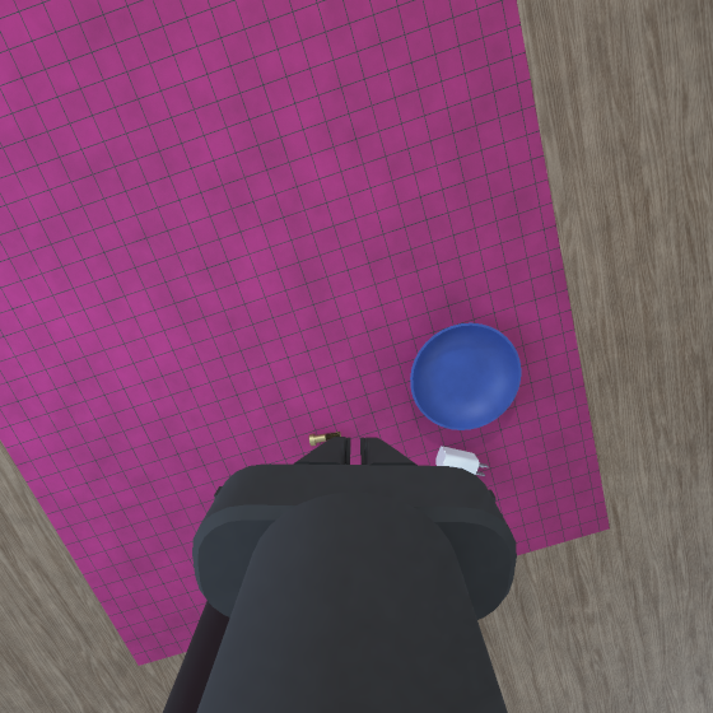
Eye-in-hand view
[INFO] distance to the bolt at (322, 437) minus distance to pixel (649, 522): -36.8in.
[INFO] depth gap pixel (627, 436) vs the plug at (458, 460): 33.4in.
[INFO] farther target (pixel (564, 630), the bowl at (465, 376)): Pixel (564, 630).
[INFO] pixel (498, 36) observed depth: 15.1in.
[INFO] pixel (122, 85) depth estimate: 15.1in.
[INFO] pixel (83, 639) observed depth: 56.9in.
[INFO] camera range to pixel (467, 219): 16.8in.
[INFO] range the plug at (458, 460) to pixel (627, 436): 47.1in.
